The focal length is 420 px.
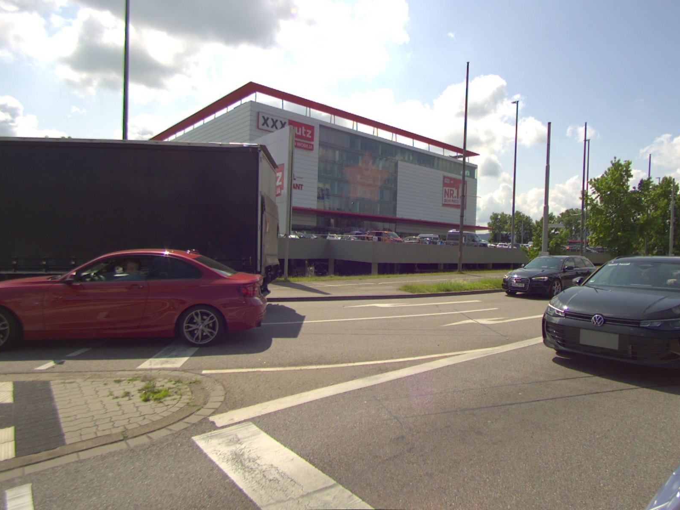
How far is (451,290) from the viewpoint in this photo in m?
15.2

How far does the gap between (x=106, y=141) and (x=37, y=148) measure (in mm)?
1488

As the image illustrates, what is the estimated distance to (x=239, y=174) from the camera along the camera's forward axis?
31.4 feet

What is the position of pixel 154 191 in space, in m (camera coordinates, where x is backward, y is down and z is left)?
(-9.53, -1.36, 4.09)

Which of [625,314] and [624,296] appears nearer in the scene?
[625,314]

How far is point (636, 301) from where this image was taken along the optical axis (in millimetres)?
5094

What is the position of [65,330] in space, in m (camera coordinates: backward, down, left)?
(-6.11, 1.01, 3.83)

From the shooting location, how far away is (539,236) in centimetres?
3107

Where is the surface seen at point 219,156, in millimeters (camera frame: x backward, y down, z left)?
(-9596, -2127, 2689)

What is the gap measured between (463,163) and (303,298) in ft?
47.5

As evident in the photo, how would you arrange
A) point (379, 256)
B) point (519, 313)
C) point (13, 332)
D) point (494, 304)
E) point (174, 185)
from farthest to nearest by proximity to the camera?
1. point (379, 256)
2. point (494, 304)
3. point (519, 313)
4. point (174, 185)
5. point (13, 332)

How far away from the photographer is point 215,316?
6443mm

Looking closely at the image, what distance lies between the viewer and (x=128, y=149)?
9.52 meters

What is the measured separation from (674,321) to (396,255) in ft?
72.4

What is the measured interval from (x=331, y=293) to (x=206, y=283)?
7.12 metres

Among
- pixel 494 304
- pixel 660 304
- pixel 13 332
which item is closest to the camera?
pixel 660 304

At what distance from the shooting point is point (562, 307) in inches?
227

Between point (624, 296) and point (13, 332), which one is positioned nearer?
point (624, 296)

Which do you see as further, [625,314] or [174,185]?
[174,185]

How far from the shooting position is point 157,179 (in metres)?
9.55

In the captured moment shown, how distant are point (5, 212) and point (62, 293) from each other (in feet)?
16.2

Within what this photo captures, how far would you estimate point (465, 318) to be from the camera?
9.57 m

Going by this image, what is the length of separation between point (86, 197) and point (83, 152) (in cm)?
96
